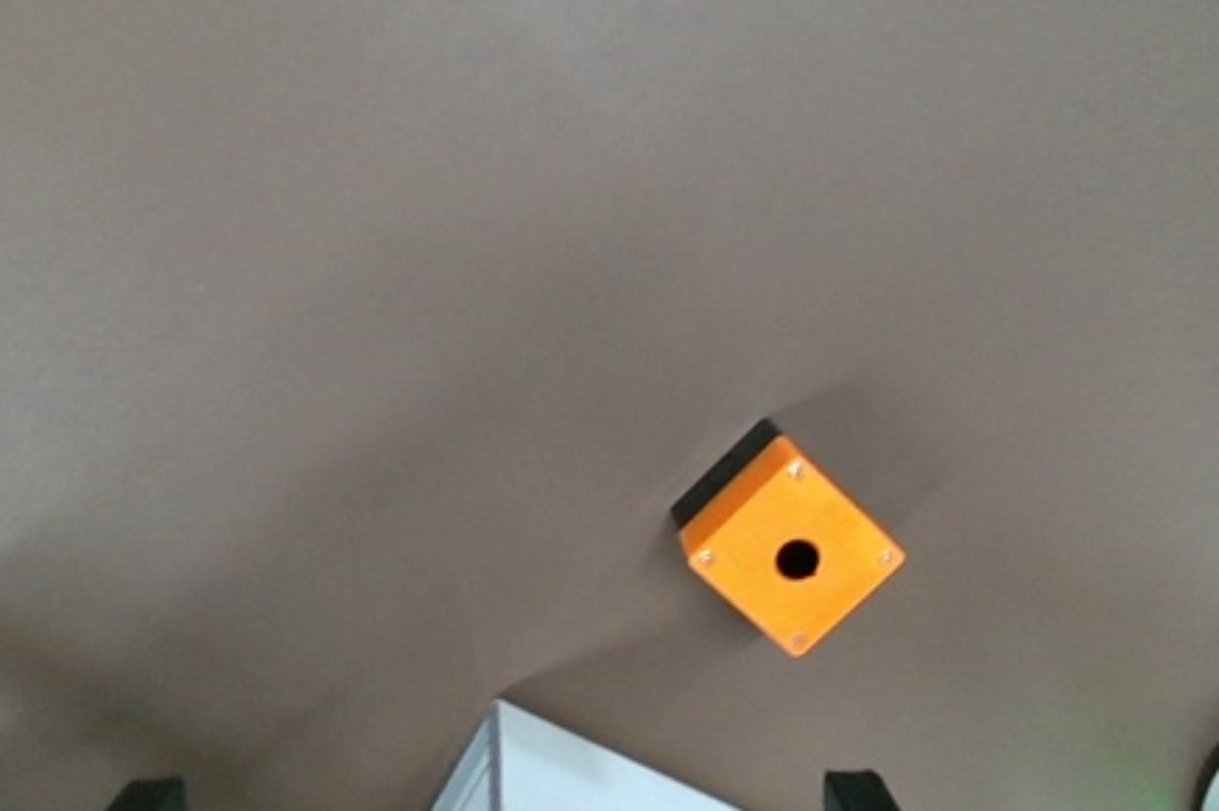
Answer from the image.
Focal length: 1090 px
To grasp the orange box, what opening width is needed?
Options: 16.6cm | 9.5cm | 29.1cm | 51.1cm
9.5cm
